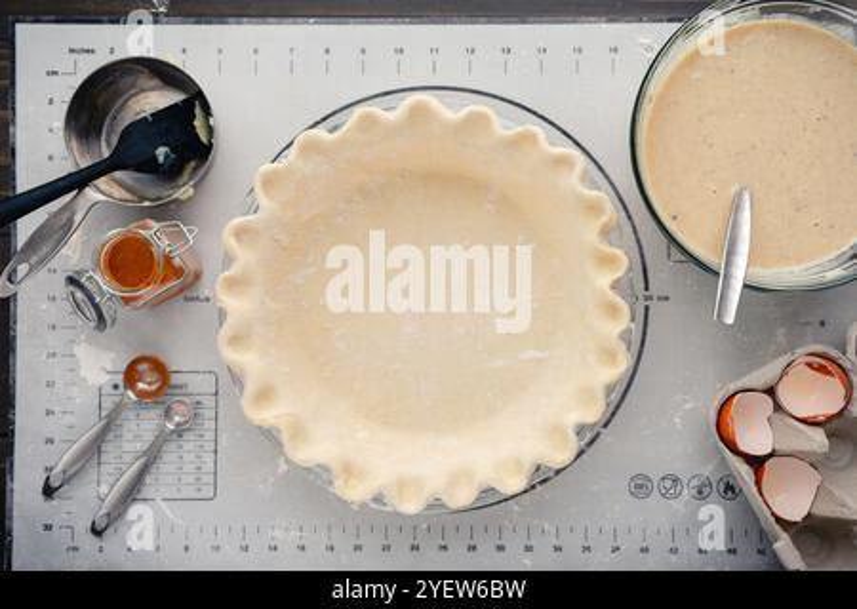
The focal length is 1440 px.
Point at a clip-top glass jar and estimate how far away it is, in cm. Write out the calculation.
Pixel: (134, 271)
Endpoints: (73, 305), (197, 231)
Apparent span = √((197 - 73)² + (305 - 231)²) = 144 px
Real span ≈ 9.6 cm
Depth = focal length · real span / apparent span = 1440 · 9.6 / 144 = 96.0 cm
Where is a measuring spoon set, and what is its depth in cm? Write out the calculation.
Pixel: (86, 446)
Endpoints: (90, 530), (168, 370)
Apparent span = √((168 - 90)² + (530 - 370)²) = 178 px
Real span ≈ 12.3 cm
Depth = focal length · real span / apparent span = 1440 · 12.3 / 178 = 99.5 cm
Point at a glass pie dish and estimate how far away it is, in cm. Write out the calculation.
Pixel: (617, 236)
Endpoints: (454, 88), (579, 453)
Apparent span = √((579 - 454)² + (453 - 88)²) = 386 px
Real span ≈ 26.8 cm
Depth = focal length · real span / apparent span = 1440 · 26.8 / 386 = 100.0 cm
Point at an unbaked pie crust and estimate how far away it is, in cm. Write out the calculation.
Pixel: (423, 362)
Endpoints: (339, 130), (511, 491)
Apparent span = √((511 - 339)² + (491 - 130)²) = 400 px
Real span ≈ 26.6 cm
Depth = focal length · real span / apparent span = 1440 · 26.6 / 400 = 95.8 cm
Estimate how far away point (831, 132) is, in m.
0.936
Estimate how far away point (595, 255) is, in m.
0.931
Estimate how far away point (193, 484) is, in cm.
100.7
